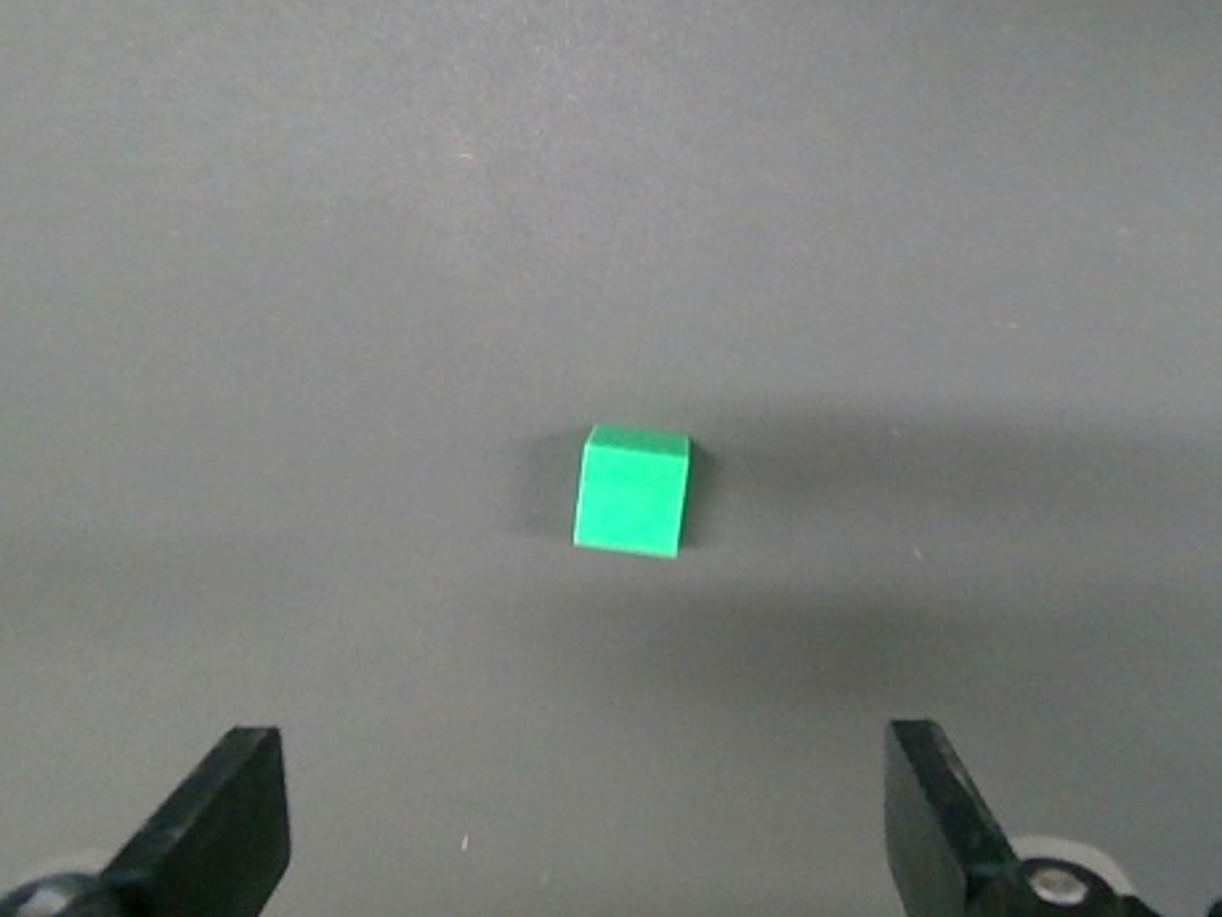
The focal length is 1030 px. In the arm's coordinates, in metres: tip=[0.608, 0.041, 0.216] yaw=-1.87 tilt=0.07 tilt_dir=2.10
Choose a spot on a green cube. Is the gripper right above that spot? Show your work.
Green cube: pixel (633, 490)
Spot straight below the gripper: (647, 514)
Gap right in the picture: about -0.005 m
Gap up in the picture: about 0.008 m
Picture right, in the arm's axes = (cos(yaw), sin(yaw)) = (cos(-1.87), sin(-1.87)) = (-0.295, -0.956)
Picture up, in the arm's axes = (-sin(yaw), cos(yaw)) = (0.956, -0.295)
Move = gap right * picture right + gap up * picture up = -0.005 * (-0.295, -0.956) + 0.008 * (0.956, -0.295) = (0.009, 0.002) m
New position = tip + move = (0.608, 0.041) + (0.009, 0.002) = (0.617, 0.043) m
Distance to move = sqrt(0.009^2 + 0.002^2) = 0.009 m
Lined up (within 0.02 m)? 0.009 < 0.02, so yes
